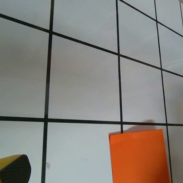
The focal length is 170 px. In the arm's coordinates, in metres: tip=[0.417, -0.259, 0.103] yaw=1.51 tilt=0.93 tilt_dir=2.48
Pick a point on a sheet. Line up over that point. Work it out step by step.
Sheet: pixel (140, 166)
Where the gripper would land: (53, 155)
Error right in the picture: about 0.117 m
Error up in the picture: about -0.017 m
Picture right, in the arm's axes = (cos(yaw), sin(yaw)) = (cos(1.51), sin(1.51)) = (0.061, 0.998)
Picture up, in the arm's axes = (-sin(yaw), cos(yaw)) = (-0.998, 0.061)
Move = error right * picture right + error up * picture up = 0.117 * (0.061, 0.998) + (-0.017) * (-0.998, 0.061) = (0.024, 0.116) m
Goal = tip + move = (0.417, -0.259) + (0.024, 0.116) = (0.441, -0.143) m
Distance to move = sqrt(0.024^2 + 0.116^2) = 0.118 m
Lined up before the move (within 0.02 m)? 0.118 >= 0.02, so no
